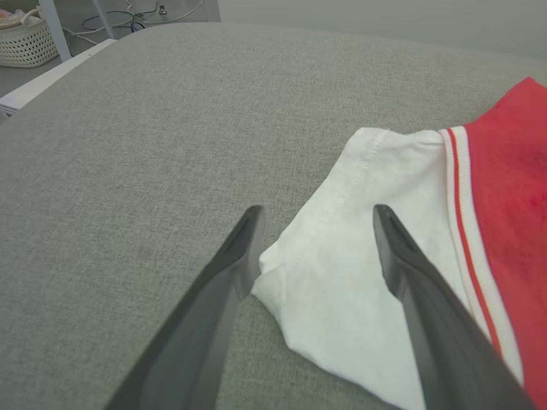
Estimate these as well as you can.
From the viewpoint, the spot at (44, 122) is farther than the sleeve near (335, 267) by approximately 98 mm.
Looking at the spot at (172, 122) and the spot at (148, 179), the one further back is the spot at (172, 122).
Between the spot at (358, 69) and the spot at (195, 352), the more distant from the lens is the spot at (358, 69).
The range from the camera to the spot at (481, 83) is 234 mm.
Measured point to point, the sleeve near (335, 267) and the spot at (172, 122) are 163 mm apart.
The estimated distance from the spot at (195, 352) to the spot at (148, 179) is 144 mm.
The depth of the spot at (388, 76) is 243 mm.
